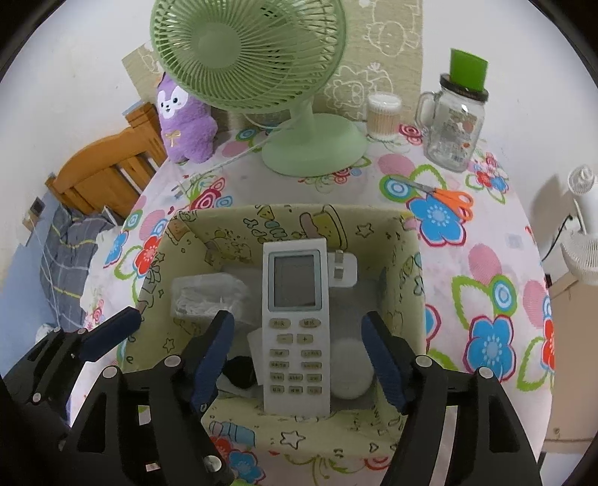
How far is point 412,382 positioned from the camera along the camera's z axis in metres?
0.066

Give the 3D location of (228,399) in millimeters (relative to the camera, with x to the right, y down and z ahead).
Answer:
(-54, 112, 150)

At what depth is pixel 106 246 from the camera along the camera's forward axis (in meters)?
0.433

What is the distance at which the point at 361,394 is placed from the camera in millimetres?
155

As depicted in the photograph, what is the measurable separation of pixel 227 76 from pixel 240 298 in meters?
0.206

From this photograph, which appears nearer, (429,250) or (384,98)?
(429,250)

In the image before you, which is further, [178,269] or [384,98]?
[384,98]

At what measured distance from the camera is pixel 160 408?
0.050 m

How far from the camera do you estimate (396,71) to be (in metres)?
0.274

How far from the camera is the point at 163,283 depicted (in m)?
0.166

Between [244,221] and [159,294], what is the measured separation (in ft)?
0.303

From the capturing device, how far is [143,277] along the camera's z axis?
0.929 feet

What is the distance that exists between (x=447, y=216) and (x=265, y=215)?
229 millimetres

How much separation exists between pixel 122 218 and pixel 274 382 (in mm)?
1006

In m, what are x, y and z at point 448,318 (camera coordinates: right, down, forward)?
(0.151, 0.062, 0.188)

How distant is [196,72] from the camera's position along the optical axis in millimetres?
165

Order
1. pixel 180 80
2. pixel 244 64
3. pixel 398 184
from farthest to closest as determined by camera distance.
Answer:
pixel 398 184
pixel 180 80
pixel 244 64

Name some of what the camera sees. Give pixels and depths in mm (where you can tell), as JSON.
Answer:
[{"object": "white remote", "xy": [295, 317], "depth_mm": 142}, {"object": "box", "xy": [291, 211], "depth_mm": 162}, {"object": "green lid", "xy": [468, 70]}, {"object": "white plug", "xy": [341, 268], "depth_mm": 167}, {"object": "swab tub", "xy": [384, 116], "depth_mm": 295}]
